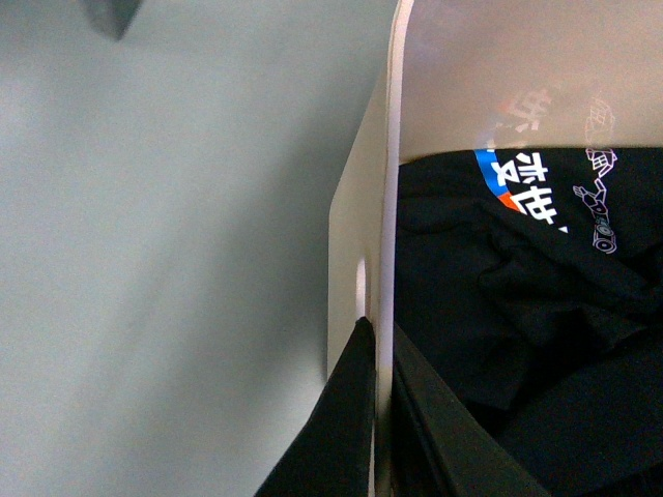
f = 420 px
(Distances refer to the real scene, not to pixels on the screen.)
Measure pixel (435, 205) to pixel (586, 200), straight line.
Approximately 11.1 centimetres.
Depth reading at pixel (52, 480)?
Approximately 32.0 centimetres.
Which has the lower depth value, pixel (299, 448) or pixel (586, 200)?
Pixel (299, 448).
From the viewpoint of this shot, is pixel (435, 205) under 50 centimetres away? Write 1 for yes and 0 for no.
1
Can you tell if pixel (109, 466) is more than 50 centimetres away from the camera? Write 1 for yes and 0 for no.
0
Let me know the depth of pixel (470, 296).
Approximately 28.9 centimetres.
